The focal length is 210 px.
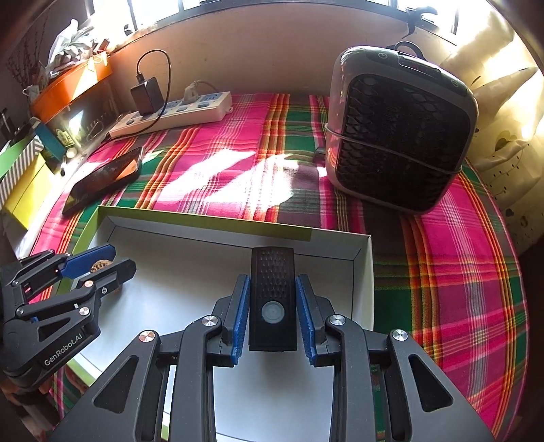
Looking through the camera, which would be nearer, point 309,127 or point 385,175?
point 385,175

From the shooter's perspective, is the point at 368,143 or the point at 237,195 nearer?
the point at 368,143

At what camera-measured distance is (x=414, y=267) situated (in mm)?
140

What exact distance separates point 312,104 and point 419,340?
35.3 cm

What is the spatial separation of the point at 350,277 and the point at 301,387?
82mm

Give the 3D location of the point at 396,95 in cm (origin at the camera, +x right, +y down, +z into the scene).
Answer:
(7.9, -8.3, 9.4)

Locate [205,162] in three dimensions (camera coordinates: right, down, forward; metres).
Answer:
(-0.074, -0.075, 0.224)

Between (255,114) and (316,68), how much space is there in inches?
6.43

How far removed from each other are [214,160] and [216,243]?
0.365 ft

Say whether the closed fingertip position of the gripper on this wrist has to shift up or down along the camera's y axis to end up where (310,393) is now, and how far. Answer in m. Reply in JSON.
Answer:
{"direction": "down", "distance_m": 0.066}

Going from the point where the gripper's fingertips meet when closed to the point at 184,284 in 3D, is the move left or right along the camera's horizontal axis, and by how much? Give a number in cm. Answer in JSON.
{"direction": "left", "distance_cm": 6.6}

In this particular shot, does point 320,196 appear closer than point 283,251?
No

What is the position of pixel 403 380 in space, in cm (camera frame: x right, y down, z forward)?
(4.1, 4.8, 4.2)

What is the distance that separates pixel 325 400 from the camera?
94 mm

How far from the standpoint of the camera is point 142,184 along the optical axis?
0.216 metres

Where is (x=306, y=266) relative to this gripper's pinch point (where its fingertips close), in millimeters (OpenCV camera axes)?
(25, -9, 17)

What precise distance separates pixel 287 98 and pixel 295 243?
30.2 cm

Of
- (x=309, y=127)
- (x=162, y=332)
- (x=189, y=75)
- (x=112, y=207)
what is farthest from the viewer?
(x=189, y=75)

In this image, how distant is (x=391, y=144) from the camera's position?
0.120 m

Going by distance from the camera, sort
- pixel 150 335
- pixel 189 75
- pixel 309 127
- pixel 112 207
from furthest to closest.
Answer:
pixel 189 75, pixel 309 127, pixel 112 207, pixel 150 335

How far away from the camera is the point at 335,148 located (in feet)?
0.490

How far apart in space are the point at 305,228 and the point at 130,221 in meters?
0.157

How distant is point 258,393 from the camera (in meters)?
0.101

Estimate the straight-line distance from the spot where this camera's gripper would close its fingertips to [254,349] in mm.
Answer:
42

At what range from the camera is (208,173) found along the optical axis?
212 mm

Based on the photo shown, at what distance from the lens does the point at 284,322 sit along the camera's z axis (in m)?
0.108

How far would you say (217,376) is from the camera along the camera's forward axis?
0.107 meters
